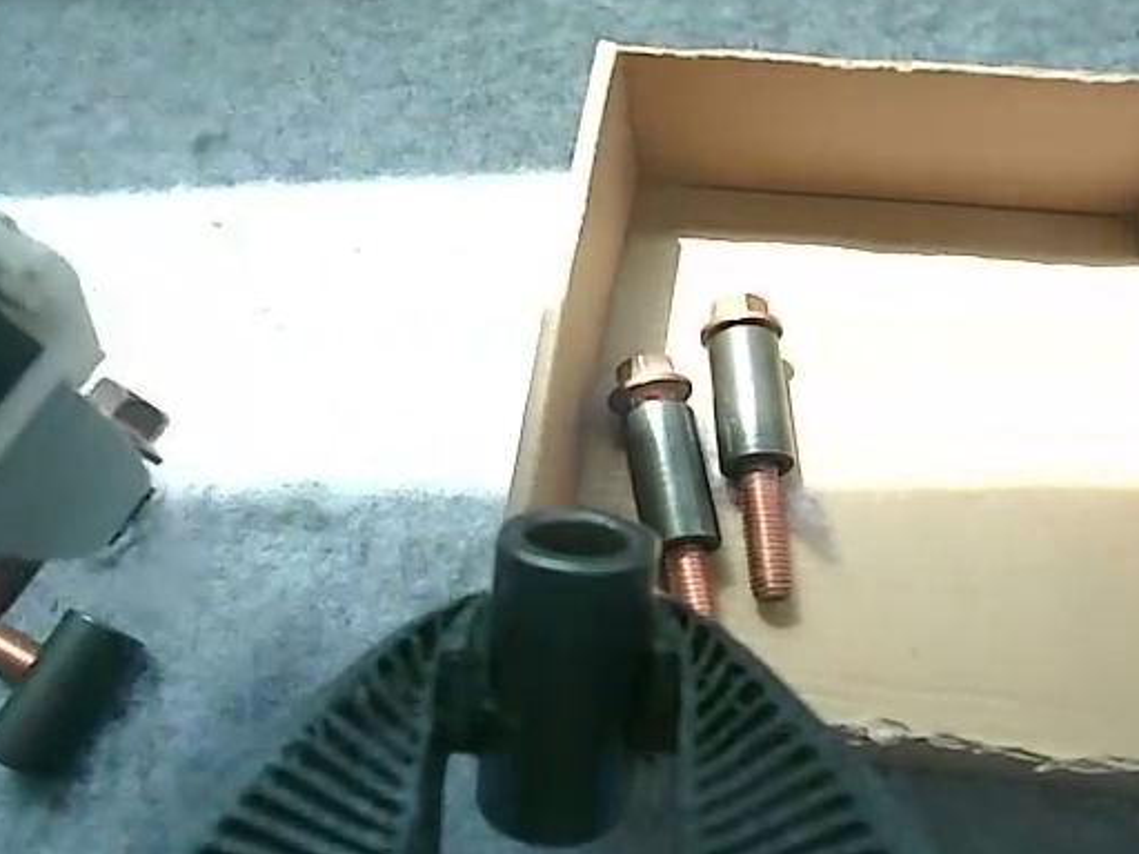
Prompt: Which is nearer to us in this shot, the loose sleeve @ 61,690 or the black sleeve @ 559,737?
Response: the black sleeve

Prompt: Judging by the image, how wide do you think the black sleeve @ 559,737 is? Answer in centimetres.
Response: 1.8 centimetres

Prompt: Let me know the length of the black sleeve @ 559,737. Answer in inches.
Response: 1.6 inches

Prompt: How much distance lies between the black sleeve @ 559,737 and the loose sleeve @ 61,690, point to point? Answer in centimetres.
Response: 15.5 centimetres

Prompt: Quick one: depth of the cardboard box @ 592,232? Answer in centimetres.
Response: 23.1 centimetres

